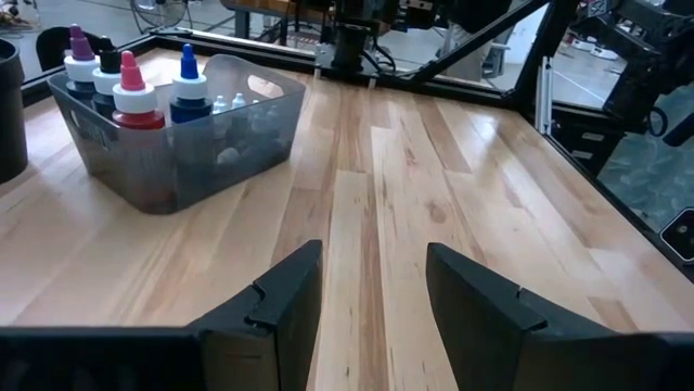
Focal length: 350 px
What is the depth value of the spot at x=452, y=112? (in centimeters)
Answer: 60.0 cm
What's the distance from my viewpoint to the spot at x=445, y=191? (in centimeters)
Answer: 38.4 cm
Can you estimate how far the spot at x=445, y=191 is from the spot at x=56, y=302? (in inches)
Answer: 13.3 in
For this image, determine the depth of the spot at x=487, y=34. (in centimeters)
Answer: 64.3 cm
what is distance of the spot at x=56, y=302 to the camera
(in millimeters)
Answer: 203 mm
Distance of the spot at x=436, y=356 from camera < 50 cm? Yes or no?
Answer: Yes
